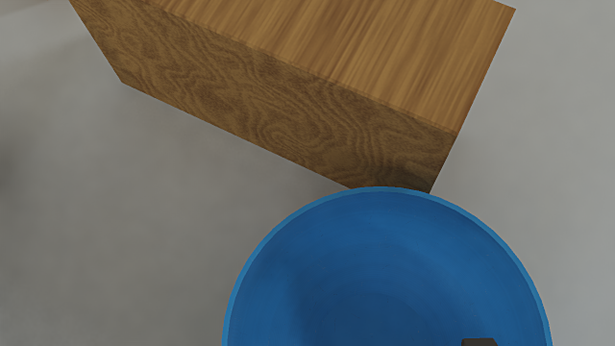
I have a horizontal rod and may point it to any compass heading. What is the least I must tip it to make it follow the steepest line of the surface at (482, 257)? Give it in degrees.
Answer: Approx. 76°
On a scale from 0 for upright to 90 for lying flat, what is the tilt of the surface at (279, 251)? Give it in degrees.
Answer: Approx. 13°
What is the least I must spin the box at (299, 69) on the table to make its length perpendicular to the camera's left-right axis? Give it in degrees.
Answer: Approx. 58°
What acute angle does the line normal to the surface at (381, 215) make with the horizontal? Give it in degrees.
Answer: Approx. 17°
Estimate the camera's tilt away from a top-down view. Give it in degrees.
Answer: Approx. 21°
